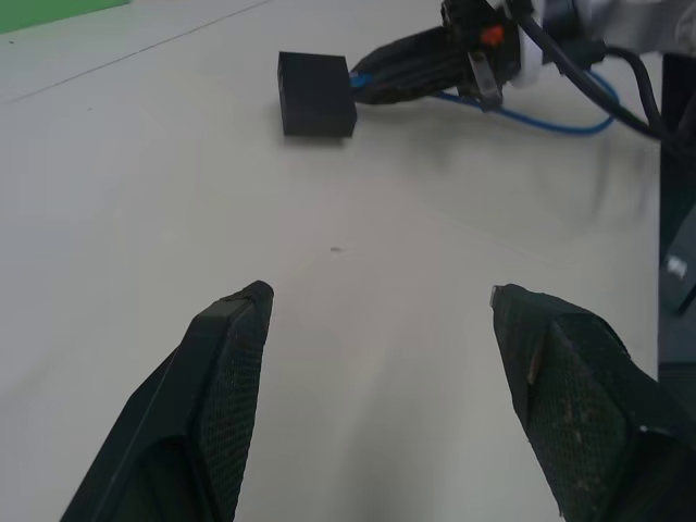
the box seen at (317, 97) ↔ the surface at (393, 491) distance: 21 cm
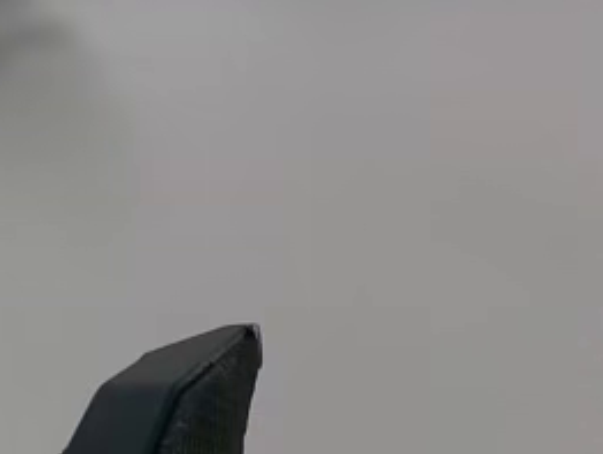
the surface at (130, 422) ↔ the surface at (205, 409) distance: 1 cm
